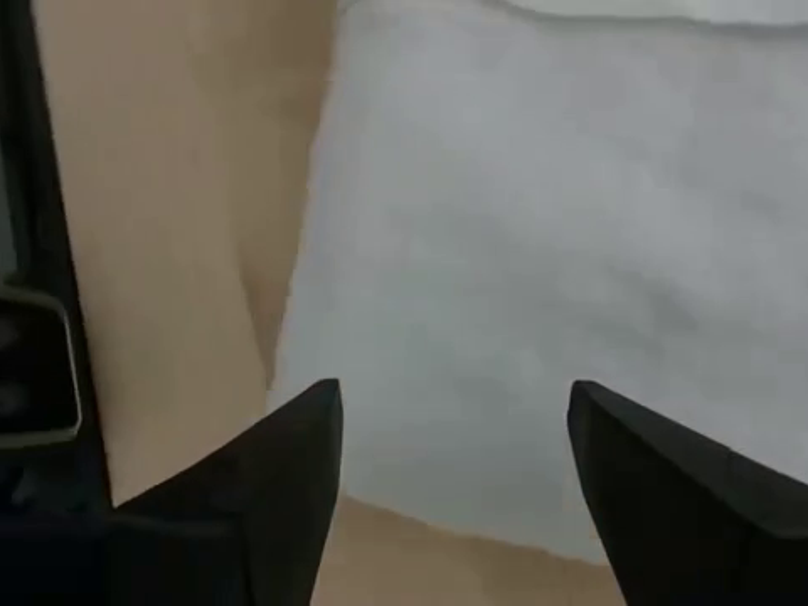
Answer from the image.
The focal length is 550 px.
To get my fingers lined up with the cloth at x=623, y=209, which way and how far do I move sideways?
1: left 53 mm
2: right 53 mm

2

Tell me whether the jaws would still fall short of the cloth at x=623, y=209 once pushed 30 mm along their axis.
1: No
2: Yes

2

Gripper vs the cloth at x=623, y=209 in the camera picture: move up or move down to point straight at it?
1: up
2: down

1

